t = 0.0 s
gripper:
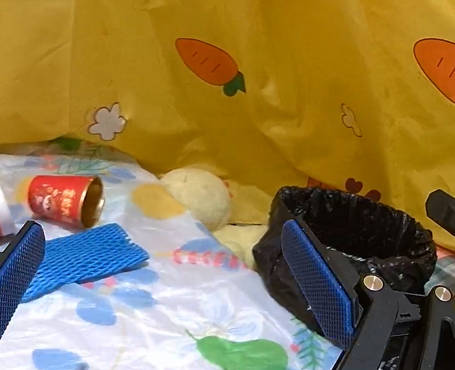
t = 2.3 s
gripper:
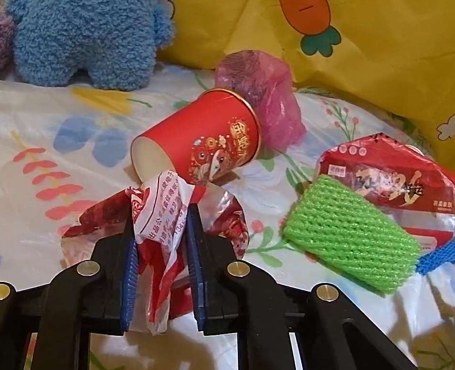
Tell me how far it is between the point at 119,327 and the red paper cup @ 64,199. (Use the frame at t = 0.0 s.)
Between the point at 119,327 and the red paper cup @ 64,199, the distance is 16.3 cm.
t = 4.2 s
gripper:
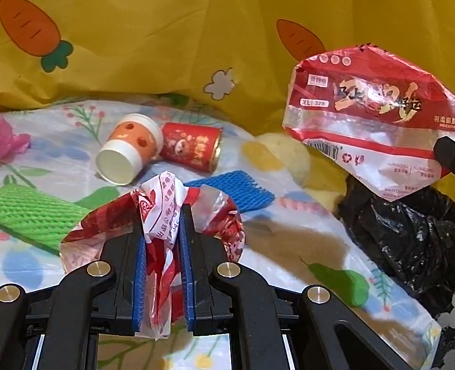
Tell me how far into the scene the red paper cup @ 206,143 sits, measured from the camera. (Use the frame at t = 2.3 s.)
Measured from the camera, the red paper cup @ 206,143 is 19.7 cm away.
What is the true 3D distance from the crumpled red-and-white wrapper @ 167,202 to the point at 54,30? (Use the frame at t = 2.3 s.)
Going straight from the crumpled red-and-white wrapper @ 167,202 to the point at 54,30 covers 24.0 cm.
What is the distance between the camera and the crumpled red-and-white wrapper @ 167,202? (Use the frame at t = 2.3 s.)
The camera is separated from the crumpled red-and-white wrapper @ 167,202 by 11.2 cm.
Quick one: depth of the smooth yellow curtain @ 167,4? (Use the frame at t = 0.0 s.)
The range from the camera to the smooth yellow curtain @ 167,4 is 44.7 cm.
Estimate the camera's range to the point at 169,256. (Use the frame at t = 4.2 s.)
The camera sees the point at 169,256 at a depth of 10.4 cm.
